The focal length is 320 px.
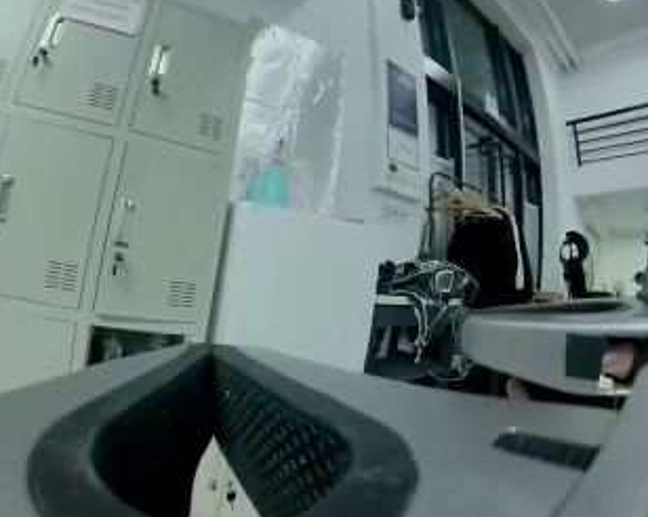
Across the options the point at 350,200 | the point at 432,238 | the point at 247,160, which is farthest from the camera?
the point at 432,238

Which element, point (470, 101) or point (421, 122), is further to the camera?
point (470, 101)

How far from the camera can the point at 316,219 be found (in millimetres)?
859

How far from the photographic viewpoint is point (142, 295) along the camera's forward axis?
2.082 ft

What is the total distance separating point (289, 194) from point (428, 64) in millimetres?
2576

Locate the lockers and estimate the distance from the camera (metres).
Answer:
(55, 181), 0.482 metres

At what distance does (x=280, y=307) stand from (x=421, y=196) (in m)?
1.472

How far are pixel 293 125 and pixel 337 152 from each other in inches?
7.88

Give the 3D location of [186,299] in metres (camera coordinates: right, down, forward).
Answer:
(-0.315, 0.107, 0.706)

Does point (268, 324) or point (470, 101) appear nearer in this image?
point (268, 324)

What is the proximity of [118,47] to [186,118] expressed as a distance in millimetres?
248

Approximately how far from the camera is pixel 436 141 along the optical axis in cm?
293.4

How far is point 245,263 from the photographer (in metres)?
0.740

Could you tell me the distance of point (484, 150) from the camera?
353.3cm

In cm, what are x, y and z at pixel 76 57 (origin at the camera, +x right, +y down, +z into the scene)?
(-52.7, -44.4, 46.4)

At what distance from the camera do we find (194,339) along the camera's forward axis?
731mm

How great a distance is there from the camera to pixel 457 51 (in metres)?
3.191

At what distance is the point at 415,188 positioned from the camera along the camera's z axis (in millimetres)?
1955
